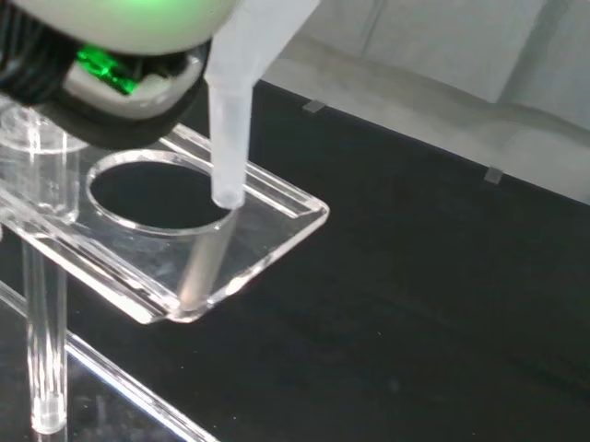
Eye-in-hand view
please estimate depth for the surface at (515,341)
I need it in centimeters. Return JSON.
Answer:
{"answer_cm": 44.9}
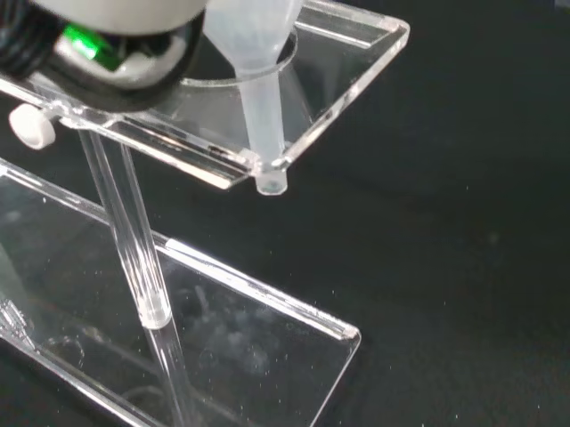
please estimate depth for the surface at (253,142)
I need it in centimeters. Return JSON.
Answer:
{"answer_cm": 11.6}
